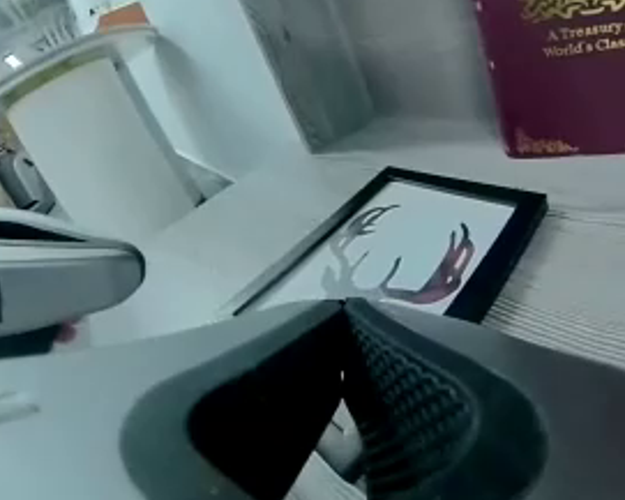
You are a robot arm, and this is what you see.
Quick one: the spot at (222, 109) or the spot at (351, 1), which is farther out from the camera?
spot at (222, 109)
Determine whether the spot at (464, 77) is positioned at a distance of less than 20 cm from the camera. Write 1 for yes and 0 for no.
0
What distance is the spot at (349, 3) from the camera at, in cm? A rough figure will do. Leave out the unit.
37
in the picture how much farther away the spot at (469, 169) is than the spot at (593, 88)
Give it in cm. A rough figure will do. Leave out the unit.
10
